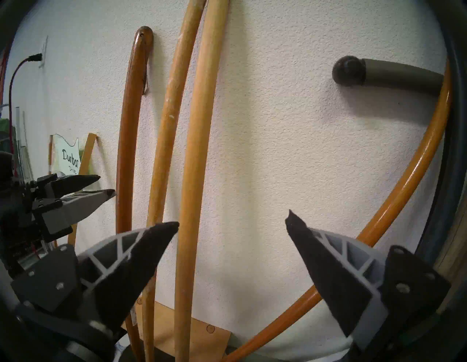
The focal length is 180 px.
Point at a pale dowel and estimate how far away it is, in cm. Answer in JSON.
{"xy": [216, 14], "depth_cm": 21.4}
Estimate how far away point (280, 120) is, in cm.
27.1
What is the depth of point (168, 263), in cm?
46.9
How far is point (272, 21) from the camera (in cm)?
22.7
